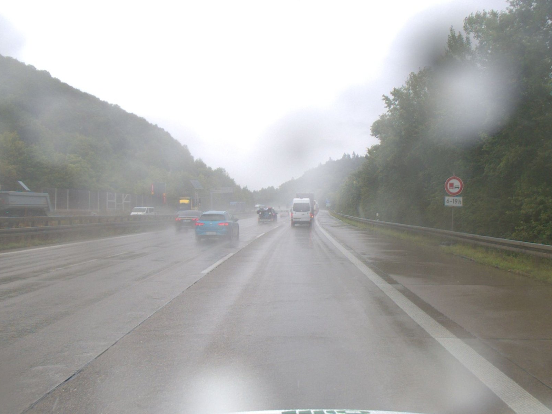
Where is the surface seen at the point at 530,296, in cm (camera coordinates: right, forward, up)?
(457, 984, -153)

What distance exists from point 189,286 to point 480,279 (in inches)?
587

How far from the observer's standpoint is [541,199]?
71.7 ft

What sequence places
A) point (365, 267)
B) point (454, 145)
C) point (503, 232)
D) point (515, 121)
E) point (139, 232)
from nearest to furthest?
point (365, 267) → point (515, 121) → point (503, 232) → point (454, 145) → point (139, 232)

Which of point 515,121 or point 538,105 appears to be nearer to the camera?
point 538,105

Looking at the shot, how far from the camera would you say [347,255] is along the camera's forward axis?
18812mm

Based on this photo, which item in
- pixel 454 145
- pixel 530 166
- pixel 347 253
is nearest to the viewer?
pixel 347 253

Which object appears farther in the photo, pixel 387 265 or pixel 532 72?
pixel 387 265

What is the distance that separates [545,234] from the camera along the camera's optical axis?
21701 millimetres

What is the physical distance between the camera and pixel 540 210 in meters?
22.4

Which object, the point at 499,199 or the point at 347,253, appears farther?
the point at 499,199

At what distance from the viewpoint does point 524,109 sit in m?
21.9

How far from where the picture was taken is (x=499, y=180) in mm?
26338

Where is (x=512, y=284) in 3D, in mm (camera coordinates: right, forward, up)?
(9372, 21756, -2928)

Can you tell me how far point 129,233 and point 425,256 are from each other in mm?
19615

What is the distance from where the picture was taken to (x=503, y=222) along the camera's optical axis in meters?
26.0

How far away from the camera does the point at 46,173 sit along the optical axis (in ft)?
78.9

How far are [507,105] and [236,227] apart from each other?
12.3 meters

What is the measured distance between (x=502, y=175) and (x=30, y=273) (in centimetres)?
1964

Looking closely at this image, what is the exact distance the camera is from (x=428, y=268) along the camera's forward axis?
2283 cm

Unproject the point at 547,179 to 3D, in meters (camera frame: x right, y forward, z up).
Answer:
(11.63, 23.47, 1.10)

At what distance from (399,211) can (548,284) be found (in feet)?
37.0

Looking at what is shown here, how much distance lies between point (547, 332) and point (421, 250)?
16137 millimetres
